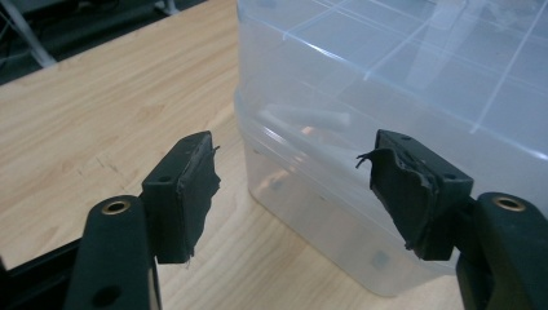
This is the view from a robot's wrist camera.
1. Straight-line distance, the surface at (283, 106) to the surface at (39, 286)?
14.2 cm
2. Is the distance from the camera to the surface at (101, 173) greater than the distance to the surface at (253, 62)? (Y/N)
Y
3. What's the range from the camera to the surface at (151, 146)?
31.2 cm
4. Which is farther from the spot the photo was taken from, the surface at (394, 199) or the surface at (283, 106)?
the surface at (283, 106)
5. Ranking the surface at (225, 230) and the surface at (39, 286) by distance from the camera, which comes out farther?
the surface at (225, 230)
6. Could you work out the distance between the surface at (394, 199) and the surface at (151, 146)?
28.2 cm
